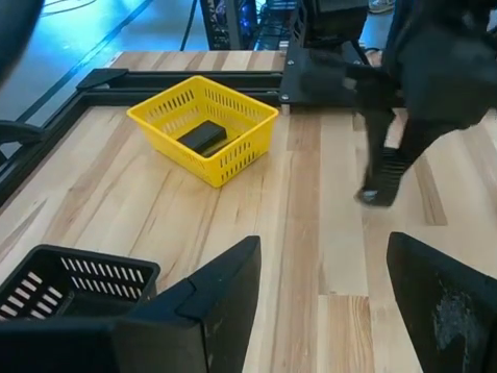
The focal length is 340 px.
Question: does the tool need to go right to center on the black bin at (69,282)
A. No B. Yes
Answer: A

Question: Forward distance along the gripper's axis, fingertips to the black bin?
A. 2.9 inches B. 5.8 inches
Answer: B

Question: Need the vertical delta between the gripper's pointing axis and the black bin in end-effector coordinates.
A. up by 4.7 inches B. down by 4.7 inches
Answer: B

